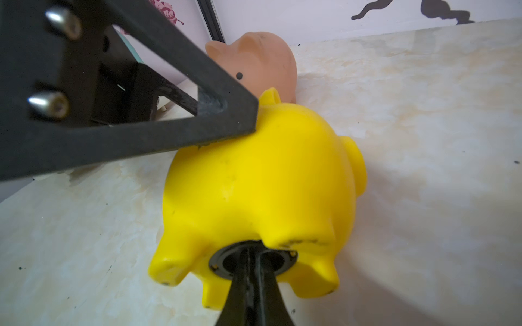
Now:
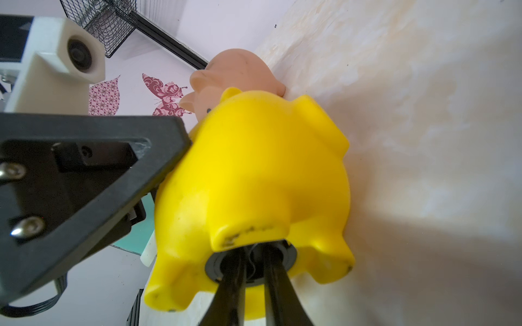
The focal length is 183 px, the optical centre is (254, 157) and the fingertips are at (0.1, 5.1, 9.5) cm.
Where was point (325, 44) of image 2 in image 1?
[343, 94]
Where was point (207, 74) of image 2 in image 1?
[262, 44]
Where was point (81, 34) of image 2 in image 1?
out of view
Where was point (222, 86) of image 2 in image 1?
[266, 64]
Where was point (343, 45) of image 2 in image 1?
[358, 106]
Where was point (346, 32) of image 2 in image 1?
[364, 99]
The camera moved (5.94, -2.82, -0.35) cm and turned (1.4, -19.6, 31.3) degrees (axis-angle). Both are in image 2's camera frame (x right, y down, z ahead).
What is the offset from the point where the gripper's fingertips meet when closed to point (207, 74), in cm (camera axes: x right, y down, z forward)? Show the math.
Same point in image 1: (262, 44)
Lens distortion: small
Without the rotation = (262, 44) rotated by (-1.4, 19.6, -31.3) degrees = (263, 44)
Parallax in x = 263 - 207 = 56 px
Pixels from centre = 263 - 254 = 9 px
Depth = (focal length * move right - pixels from centre * move ahead) / parallax = (183 * 5.94 - 9 * (-0.35)) / 56 = (1087.02 - (-3.15)) / 56 = 1090.17 / 56 = 19.5 cm
Right of the camera ≈ -5.0 cm
Down from the camera ≈ -8.2 cm
From the fingertips = (right, down, depth) - fingertips = (-5.0, -8.2, 19.5) - (0.1, 5.1, 9.5) = (-5.1, -13.3, 10.0) cm
Between the fingers? no
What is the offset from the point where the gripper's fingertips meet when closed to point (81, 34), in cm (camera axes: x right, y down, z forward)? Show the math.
Same point in image 1: out of view, so can't triangulate
Estimated depth ≈ 12.6 cm
Right of the camera ≈ -11.9 cm
Down from the camera ≈ -7.9 cm
From the fingertips = (right, down, depth) - fingertips = (-11.9, -7.9, 12.6) - (0.1, 5.1, 9.5) = (-12.0, -13.0, 3.1) cm
Between the fingers? no
